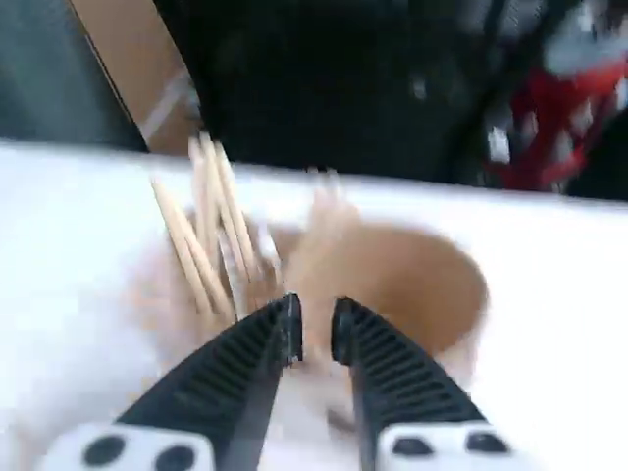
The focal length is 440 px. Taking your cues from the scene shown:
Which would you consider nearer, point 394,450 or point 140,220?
point 394,450

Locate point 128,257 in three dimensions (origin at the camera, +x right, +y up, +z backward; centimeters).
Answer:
(-16.9, -1.9, -38.3)

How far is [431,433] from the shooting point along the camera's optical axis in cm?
7.7

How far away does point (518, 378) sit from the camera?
1.069 feet

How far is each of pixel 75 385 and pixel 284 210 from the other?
218mm

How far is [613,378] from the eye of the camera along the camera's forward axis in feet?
1.07

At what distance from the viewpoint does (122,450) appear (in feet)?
0.24

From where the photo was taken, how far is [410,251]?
20.3 centimetres

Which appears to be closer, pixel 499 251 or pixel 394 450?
pixel 394 450

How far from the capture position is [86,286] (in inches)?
14.23

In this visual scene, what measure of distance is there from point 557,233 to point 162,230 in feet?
1.19

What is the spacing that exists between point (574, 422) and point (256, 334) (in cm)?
29.2

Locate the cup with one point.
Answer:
(423, 286)

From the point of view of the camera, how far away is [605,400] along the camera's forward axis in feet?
1.04

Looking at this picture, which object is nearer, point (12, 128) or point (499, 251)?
point (499, 251)

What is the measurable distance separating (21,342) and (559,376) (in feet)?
1.31

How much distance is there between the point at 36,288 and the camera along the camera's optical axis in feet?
1.17

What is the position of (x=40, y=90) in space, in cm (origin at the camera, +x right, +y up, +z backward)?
(-65.9, 33.8, -103.0)
